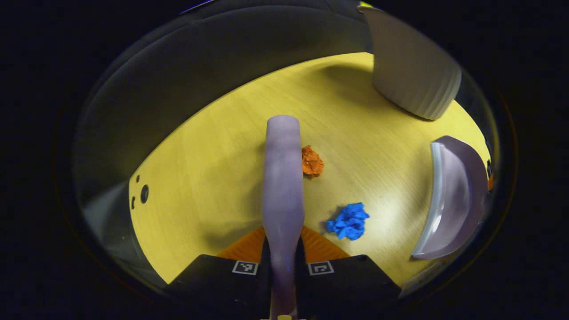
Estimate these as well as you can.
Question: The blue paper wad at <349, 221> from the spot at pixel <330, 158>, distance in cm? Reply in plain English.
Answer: 8.9 centimeters or so.

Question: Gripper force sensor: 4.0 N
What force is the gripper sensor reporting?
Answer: The gripper force sensor reports 4.0 N.

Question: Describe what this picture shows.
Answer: A fisheye view from a gripper holding a pale purple handled object over a yellow table, with an orange and a blue crumpled wad, a lilac dustpan-like item and a ribbed grey container nearby.

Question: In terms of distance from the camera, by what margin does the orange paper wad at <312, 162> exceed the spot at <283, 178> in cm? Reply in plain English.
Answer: Approximately 4.0 centimeters.

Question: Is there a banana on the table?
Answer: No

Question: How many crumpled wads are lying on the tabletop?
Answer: Two

